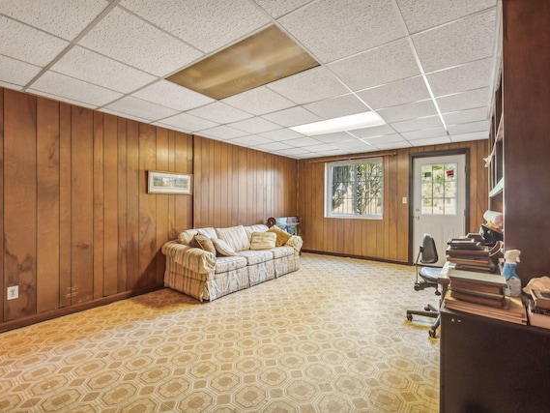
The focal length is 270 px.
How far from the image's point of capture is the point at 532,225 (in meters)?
1.28

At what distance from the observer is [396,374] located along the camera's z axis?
1.98 meters

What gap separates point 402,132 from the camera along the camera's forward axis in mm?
4186

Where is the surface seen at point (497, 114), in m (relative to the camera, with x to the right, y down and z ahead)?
(1.77, -0.73, 2.09)

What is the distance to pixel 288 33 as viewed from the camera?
5.93 ft

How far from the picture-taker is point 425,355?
222cm

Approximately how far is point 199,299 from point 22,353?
1665mm

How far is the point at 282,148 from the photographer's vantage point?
562 centimetres

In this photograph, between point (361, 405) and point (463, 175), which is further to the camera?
point (463, 175)

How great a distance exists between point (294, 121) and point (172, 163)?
2026 mm

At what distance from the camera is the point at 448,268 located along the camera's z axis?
1.95 m

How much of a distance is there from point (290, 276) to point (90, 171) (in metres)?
3.29

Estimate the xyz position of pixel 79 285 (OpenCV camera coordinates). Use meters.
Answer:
(-2.34, 0.95, 3.37)

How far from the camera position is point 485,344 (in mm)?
1103

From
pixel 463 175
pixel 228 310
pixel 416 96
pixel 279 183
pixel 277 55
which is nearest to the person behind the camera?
pixel 277 55

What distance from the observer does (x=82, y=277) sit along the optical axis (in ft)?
11.1

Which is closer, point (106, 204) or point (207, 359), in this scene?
point (207, 359)

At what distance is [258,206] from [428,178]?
350 centimetres

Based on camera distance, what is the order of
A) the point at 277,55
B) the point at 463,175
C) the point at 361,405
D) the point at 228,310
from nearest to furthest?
the point at 361,405 → the point at 277,55 → the point at 228,310 → the point at 463,175

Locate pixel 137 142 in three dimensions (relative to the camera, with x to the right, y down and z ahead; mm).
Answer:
(-1921, -896, 3904)

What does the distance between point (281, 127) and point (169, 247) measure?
7.90 ft

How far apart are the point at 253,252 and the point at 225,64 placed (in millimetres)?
2880

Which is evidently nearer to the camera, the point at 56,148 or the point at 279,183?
the point at 56,148
